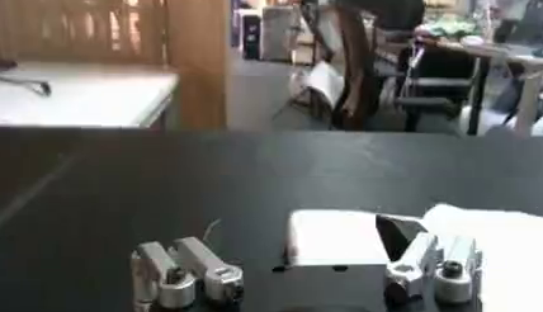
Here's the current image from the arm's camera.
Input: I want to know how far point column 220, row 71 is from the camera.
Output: I'd say 1.06 meters.
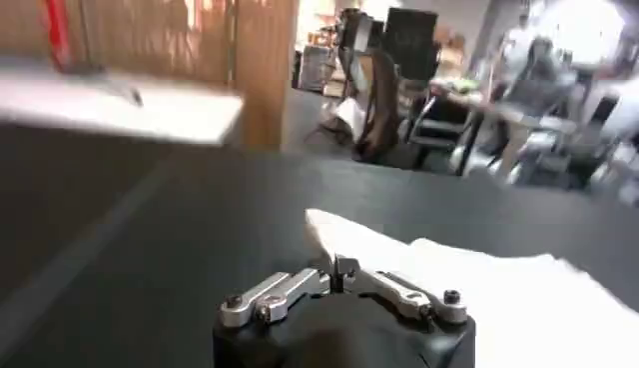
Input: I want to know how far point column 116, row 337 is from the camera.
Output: I'd say 0.22 meters.
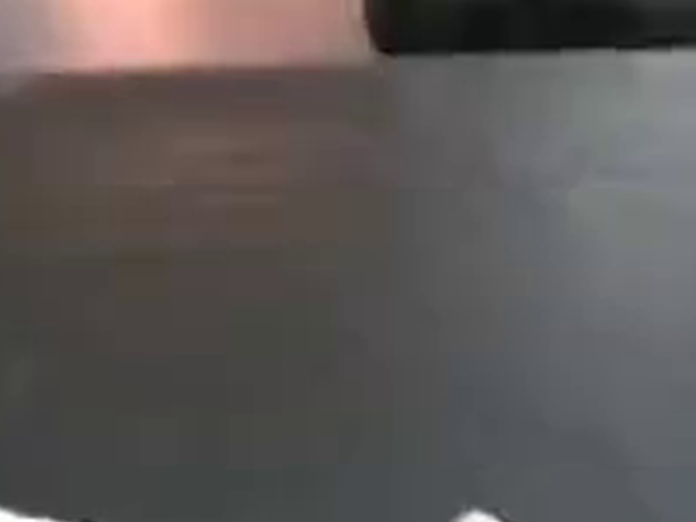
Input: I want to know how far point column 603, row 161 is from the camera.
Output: I'd say 0.39 meters.
